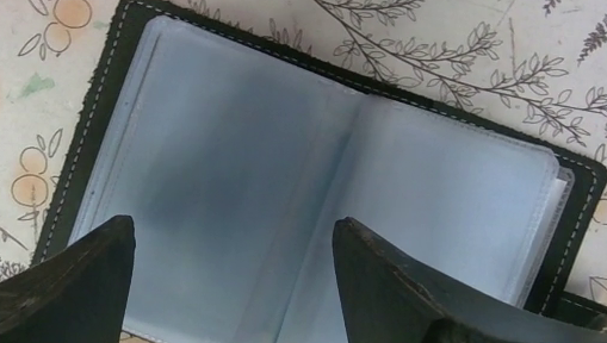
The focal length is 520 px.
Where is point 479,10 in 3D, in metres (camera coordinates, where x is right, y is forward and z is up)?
(0.053, 0.166, 0.050)

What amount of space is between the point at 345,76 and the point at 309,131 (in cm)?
2.2

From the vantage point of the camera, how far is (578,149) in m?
0.17

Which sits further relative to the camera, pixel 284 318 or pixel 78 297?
pixel 284 318

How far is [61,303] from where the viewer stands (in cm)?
8.4

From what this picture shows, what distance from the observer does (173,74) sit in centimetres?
15.2

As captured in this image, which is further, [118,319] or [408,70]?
[408,70]

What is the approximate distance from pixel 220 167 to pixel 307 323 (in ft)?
0.18

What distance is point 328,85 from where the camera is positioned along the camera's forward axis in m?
0.16

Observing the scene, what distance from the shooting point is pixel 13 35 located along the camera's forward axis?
158 mm

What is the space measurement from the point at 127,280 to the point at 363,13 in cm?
10.7

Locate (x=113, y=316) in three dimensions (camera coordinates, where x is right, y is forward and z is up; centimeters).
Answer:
(-4.6, 11.9, -3.5)

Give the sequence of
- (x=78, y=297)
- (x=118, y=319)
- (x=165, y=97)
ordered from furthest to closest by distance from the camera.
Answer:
(x=165, y=97)
(x=118, y=319)
(x=78, y=297)

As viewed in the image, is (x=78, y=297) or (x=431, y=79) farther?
(x=431, y=79)

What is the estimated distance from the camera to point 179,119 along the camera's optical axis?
15.2 cm

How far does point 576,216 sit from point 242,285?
105 mm

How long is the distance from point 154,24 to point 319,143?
62mm

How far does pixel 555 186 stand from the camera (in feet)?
0.55

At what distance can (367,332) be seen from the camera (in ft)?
0.37

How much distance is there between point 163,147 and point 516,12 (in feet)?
0.38

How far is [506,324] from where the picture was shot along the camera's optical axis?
3.04 inches

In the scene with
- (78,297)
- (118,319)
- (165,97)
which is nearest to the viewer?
(78,297)

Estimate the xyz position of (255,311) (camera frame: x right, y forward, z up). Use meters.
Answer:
(-0.015, 0.159, -0.043)
